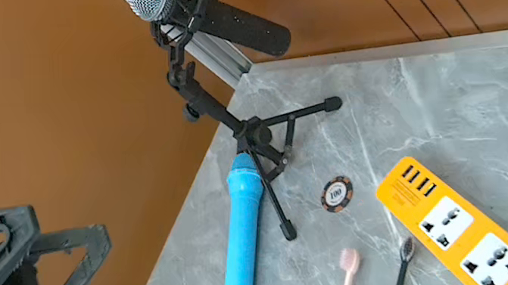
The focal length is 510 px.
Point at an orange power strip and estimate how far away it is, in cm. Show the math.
Location: (503, 272)
Endpoints: (445, 265), (489, 218)
Size in pixels = √((489 - 445)² + (265 - 218)²) = 64 px
Physical size ≈ 4.8 cm
Depth = focal length × physical size / size in pixels = 510 × 4.8 / 64 = 38.2 cm
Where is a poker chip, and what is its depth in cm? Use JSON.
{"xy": [336, 193], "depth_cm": 56.5}
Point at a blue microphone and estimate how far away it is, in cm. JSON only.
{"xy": [245, 184], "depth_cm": 63.0}
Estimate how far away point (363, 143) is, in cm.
57.2
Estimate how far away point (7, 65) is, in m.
0.69
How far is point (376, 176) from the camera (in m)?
0.54
